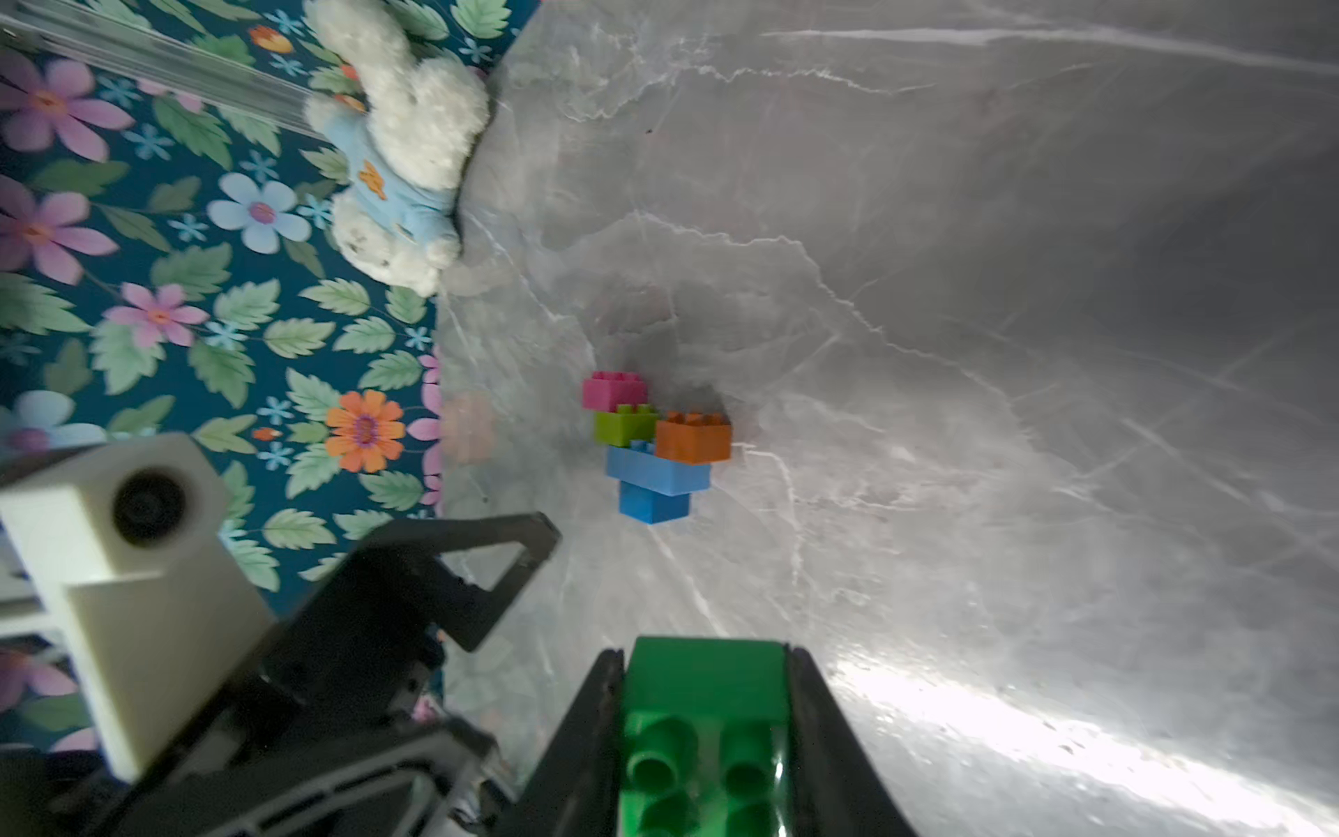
The table located at 941,291 — depth? Answer in centimeters. No need to be exact. Return JSON.
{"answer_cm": 19}
How big is the orange brick located at 693,436 along its longest side? Answer in centimeters. No need to be exact. Return JSON.
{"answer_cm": 4}
Please check if the orange brick located at 693,436's width goes beyond 4.9 cm. Return JSON.
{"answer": false}
Which of these two is further from the camera: the orange brick located at 693,436, the green brick located at 699,697? Return JSON.
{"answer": "orange brick"}
